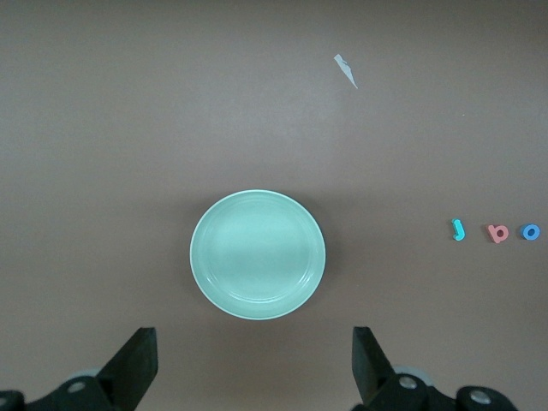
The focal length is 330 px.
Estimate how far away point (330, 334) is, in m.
0.533
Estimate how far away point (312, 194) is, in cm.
49.5
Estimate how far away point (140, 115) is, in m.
0.475
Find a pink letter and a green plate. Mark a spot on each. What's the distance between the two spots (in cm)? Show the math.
Pink letter: pixel (497, 231), depth ~ 50.3 cm
Green plate: pixel (258, 246), depth ~ 50.3 cm
Offset across the image ~ 36.7 cm
Depth offset = 50.3 - 50.3 = 0.0 cm
Straight-line distance = sqrt(offset across the image**2 + depth offset**2) = sqrt(36.7**2 + 0.0**2) = 36.7 cm
